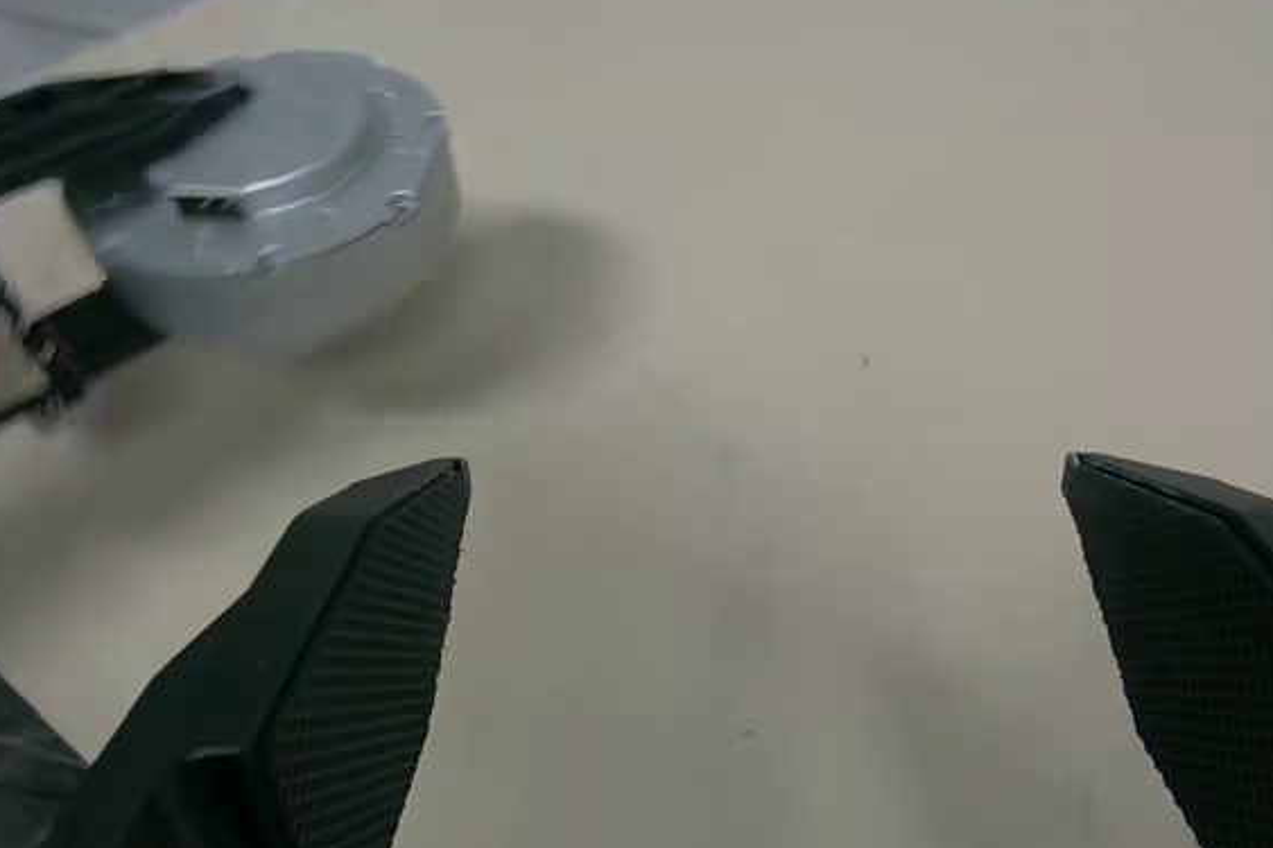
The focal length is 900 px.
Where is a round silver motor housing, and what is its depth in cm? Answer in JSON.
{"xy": [279, 231], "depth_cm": 17.7}
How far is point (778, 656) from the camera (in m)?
0.17
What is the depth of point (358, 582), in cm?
7.0
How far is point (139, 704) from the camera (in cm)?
6.0
